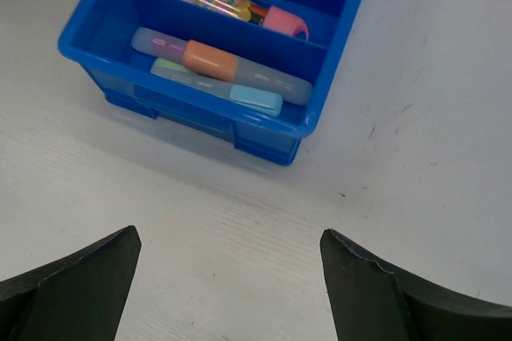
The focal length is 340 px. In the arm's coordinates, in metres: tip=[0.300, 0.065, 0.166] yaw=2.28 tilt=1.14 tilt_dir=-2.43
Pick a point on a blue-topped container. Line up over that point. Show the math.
Blue-topped container: pixel (98, 33)
Spot straight below the gripper: (235, 261)
Error right in the picture: about -0.112 m
Error up in the picture: about 0.174 m
Picture right, in the arm's axes = (cos(yaw), sin(yaw)) = (cos(2.28), sin(2.28)) = (-0.651, 0.759)
Picture up, in the arm's axes = (-sin(yaw), cos(yaw)) = (-0.759, -0.651)
Move = error right * picture right + error up * picture up = -0.112 * (-0.651, 0.759) + 0.174 * (-0.759, -0.651) = (-0.059, -0.198) m
Goal = tip + move = (0.300, 0.065) + (-0.059, -0.198) = (0.241, -0.133) m
Distance to move = sqrt((-0.059)^2 + (-0.198)^2) = 0.207 m
Lined up before the move (within 0.02 m)? 0.207 >= 0.02, so no
